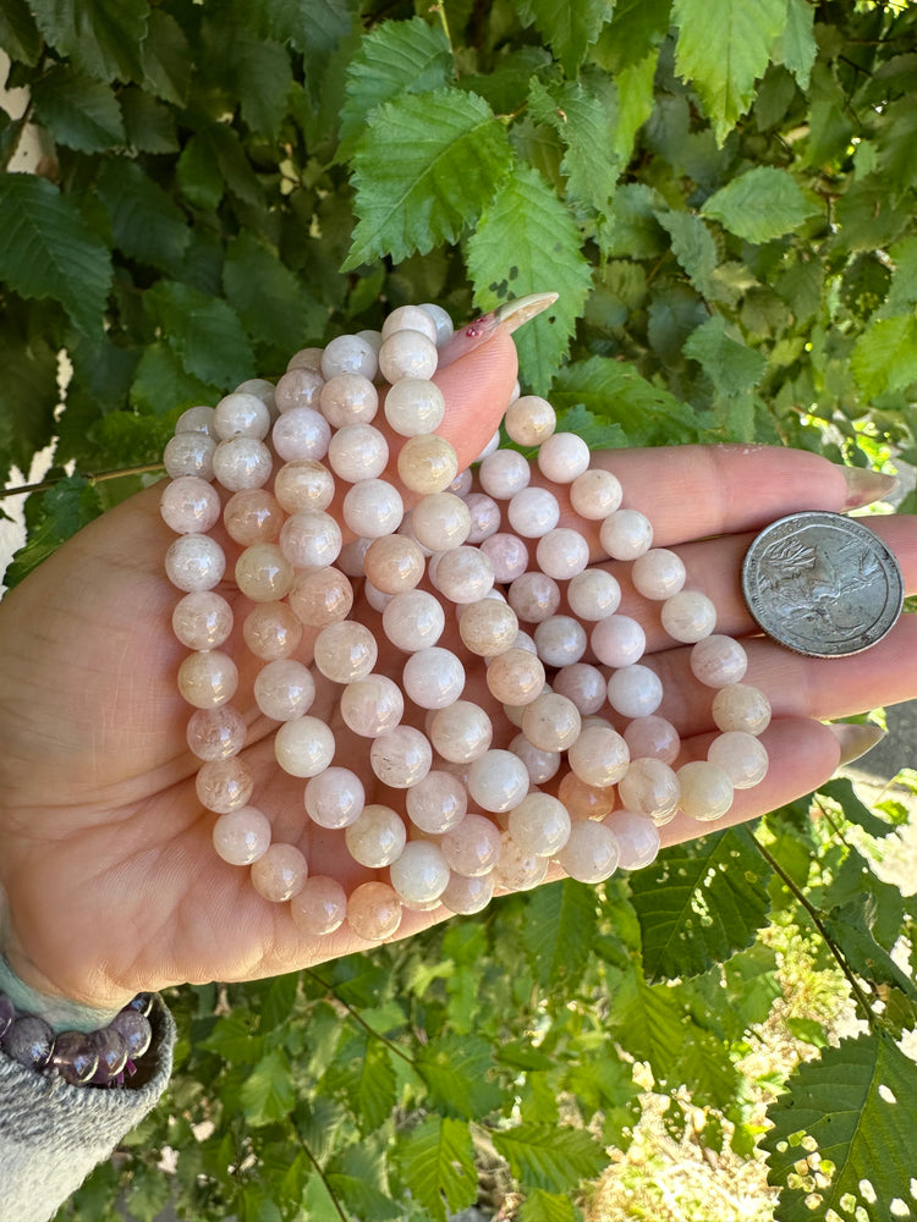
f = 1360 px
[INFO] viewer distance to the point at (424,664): 18.4 cm
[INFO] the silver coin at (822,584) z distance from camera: 19.6 cm
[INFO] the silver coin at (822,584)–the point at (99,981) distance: 11.5 cm
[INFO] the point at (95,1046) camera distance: 18.6 cm
